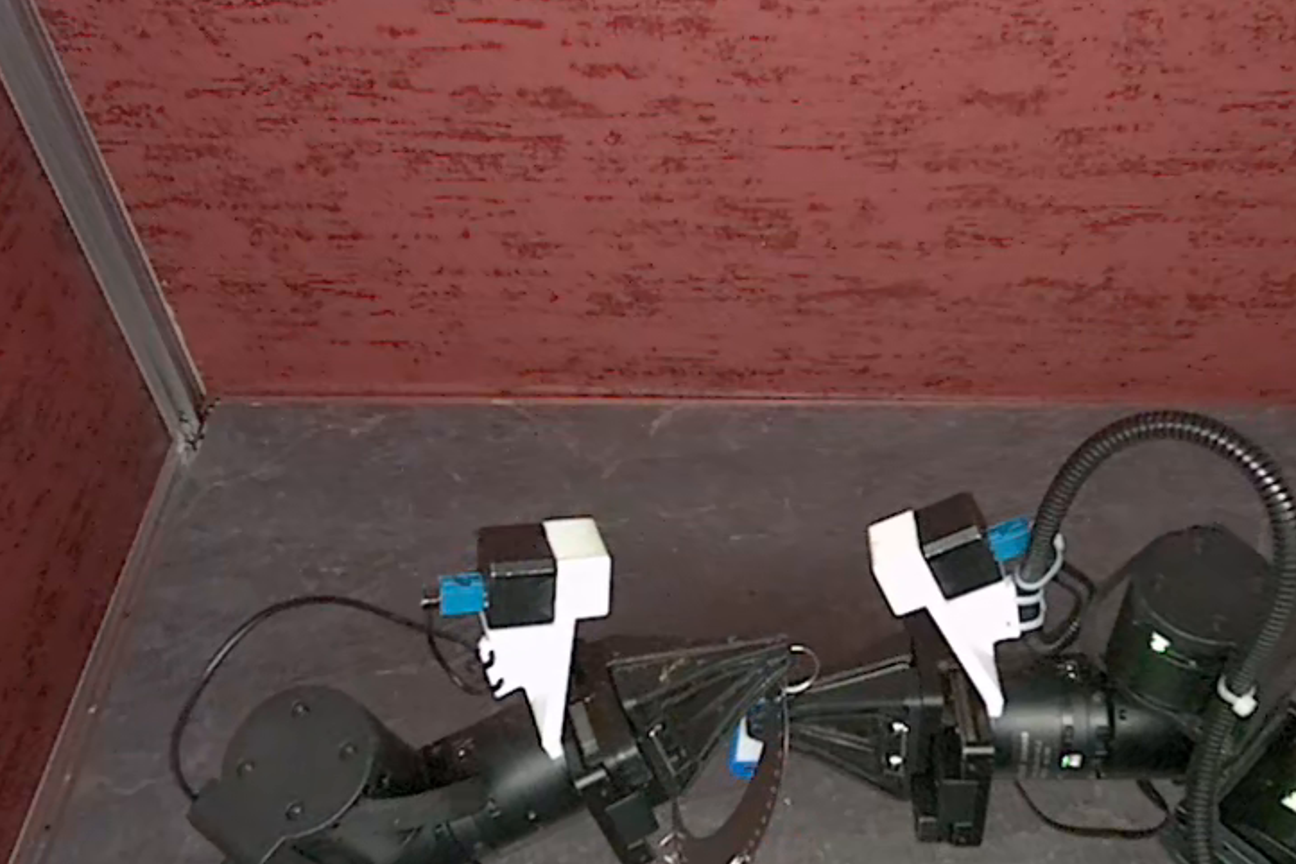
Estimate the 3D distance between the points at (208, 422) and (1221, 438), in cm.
106.9
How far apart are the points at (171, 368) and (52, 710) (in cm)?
33.7
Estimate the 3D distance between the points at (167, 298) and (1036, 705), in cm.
94.4
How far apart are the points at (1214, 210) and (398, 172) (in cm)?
68.4
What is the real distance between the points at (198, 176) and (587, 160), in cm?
32.7
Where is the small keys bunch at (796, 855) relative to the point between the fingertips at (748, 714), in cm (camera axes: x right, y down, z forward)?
3.5, 15.5, 36.6
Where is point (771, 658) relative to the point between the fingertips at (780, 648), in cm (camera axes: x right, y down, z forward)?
-0.4, 0.4, -0.3
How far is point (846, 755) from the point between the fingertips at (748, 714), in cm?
4.8
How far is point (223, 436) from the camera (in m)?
1.22
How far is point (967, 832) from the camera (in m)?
0.56
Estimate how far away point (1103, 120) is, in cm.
103.0
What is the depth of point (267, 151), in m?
1.06
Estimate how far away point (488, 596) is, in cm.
48.2
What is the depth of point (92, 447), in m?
1.12
